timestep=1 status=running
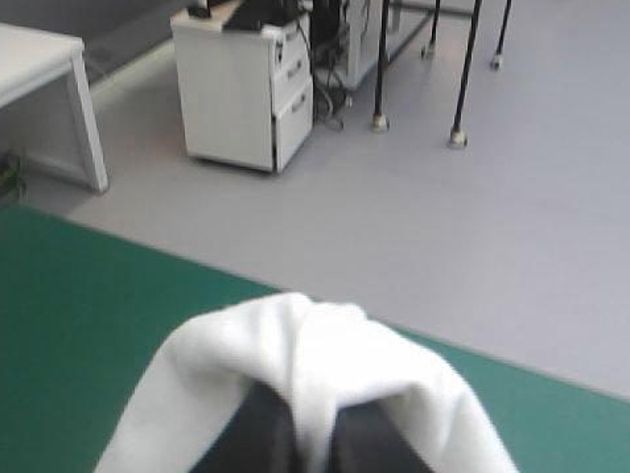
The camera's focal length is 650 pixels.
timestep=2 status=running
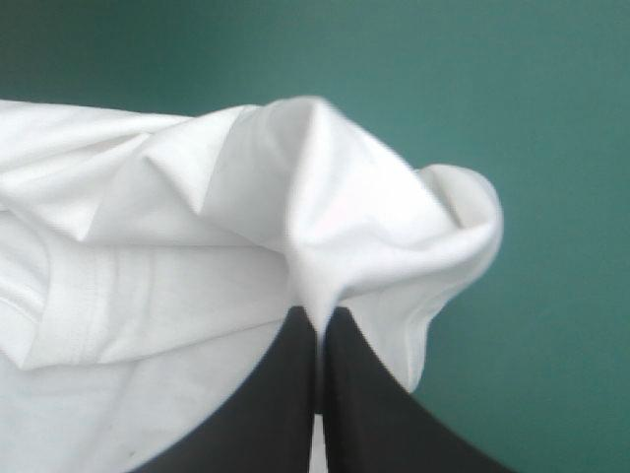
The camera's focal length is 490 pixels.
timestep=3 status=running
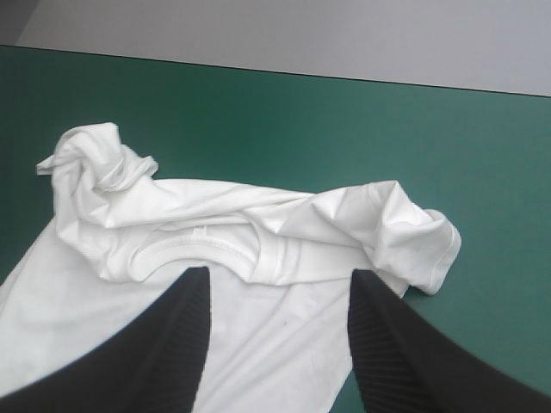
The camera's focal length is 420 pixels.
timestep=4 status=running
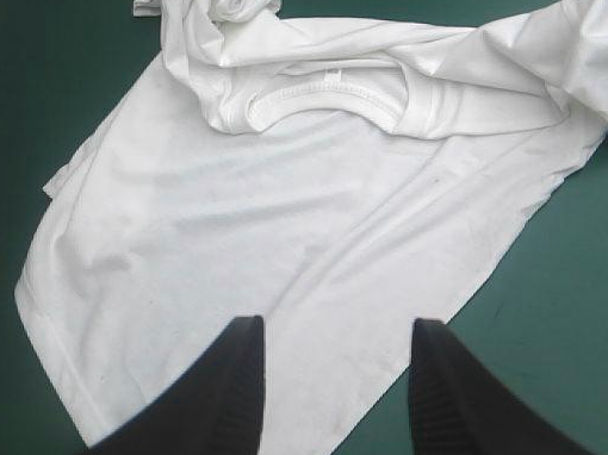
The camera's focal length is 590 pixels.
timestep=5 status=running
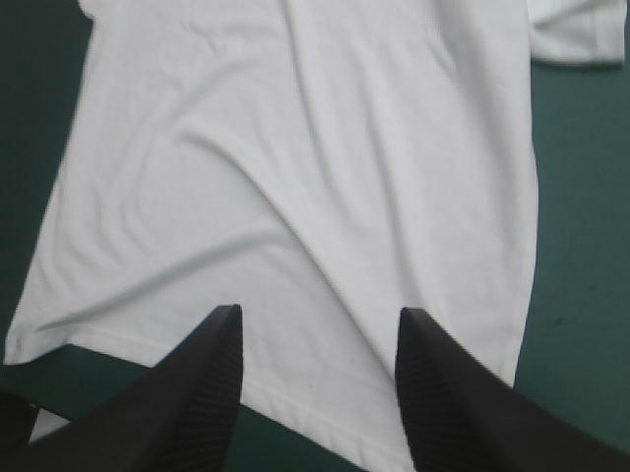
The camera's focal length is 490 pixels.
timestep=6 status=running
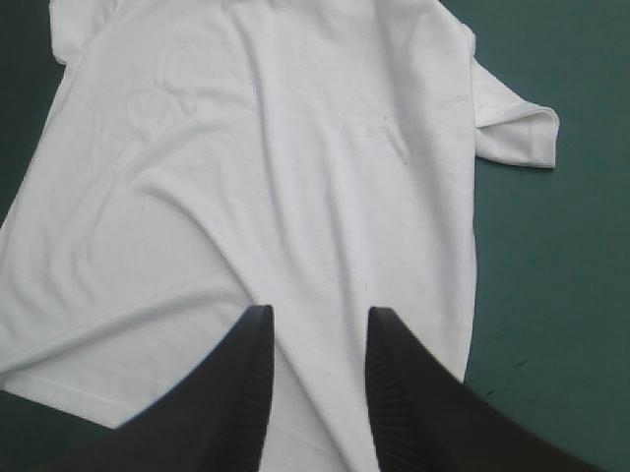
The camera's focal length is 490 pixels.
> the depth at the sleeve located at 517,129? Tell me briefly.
Maybe 0.43 meters.
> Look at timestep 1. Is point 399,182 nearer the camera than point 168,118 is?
Yes
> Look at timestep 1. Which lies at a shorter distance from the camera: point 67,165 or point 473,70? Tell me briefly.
The closer one is point 67,165.
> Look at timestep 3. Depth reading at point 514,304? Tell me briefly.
0.40 meters.
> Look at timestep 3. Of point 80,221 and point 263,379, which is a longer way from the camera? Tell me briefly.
Point 80,221 is the more distant one.
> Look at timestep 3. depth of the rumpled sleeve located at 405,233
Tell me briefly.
Close to 0.36 meters.
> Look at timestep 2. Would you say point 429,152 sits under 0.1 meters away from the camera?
No
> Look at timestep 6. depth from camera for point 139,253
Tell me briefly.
It's 0.47 meters away.
